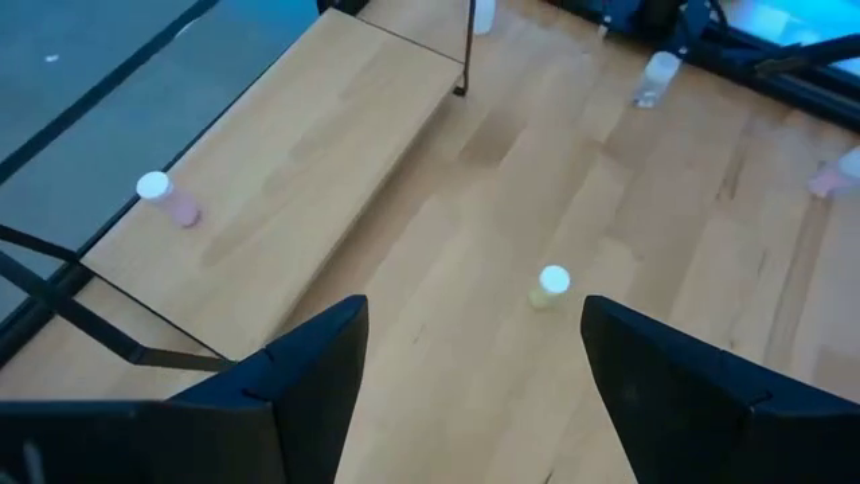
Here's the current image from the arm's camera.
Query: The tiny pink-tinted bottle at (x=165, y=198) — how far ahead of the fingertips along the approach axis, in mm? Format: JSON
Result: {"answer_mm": 273}
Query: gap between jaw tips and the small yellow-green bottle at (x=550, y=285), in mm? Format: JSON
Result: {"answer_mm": 299}
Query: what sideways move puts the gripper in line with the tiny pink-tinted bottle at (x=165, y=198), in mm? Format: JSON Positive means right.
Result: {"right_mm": -246}
